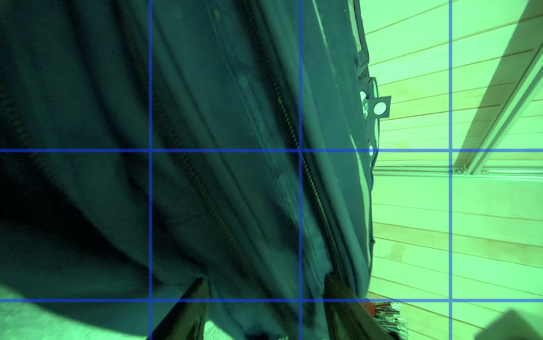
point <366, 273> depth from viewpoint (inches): 4.0
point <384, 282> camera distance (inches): 27.0
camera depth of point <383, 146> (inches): 27.7
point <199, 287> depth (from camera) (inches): 3.2
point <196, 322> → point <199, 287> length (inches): 0.5
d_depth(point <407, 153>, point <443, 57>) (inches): 11.8
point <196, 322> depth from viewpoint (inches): 3.0
